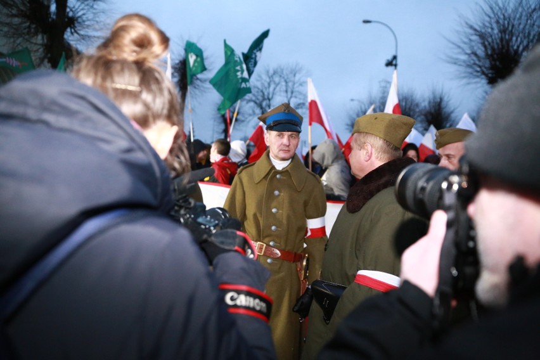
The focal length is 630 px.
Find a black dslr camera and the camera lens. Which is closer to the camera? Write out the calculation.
Black dslr camera: at (454, 201), depth ≈ 87.0 cm
Camera lens: at (421, 188), depth ≈ 96.8 cm
Depths: 87.0 < 96.8
Answer: black dslr camera
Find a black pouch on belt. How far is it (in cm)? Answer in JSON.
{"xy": [327, 296], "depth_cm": 167.3}
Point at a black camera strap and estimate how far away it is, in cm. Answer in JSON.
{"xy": [446, 263], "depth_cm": 84.7}
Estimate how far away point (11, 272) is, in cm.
75.8
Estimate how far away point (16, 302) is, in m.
0.766
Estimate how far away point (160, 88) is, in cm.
97.5
